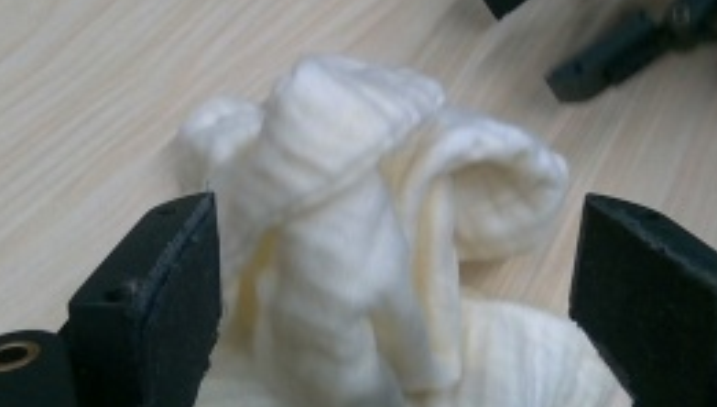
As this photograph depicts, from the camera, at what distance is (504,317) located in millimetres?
162

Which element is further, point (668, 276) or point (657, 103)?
point (657, 103)

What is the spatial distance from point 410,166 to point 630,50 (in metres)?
0.13

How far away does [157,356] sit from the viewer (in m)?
0.07

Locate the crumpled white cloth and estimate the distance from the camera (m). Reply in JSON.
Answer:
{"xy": [383, 323], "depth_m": 0.131}

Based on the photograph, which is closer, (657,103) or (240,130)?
(240,130)

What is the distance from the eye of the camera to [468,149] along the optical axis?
160mm

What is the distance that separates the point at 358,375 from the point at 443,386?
0.095 ft

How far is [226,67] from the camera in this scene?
0.810 ft

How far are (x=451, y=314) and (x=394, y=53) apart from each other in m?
0.15

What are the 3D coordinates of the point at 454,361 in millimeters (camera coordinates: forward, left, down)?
(151, -24, 40)

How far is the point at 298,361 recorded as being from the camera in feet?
0.44

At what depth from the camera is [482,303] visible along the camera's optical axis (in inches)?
6.47

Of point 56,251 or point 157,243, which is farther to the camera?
point 56,251

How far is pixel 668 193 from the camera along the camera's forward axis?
24.4cm

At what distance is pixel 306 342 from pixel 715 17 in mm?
179

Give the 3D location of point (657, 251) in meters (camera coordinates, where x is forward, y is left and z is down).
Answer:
(0.082, -0.041, 0.007)

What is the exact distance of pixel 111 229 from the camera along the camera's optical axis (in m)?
0.20
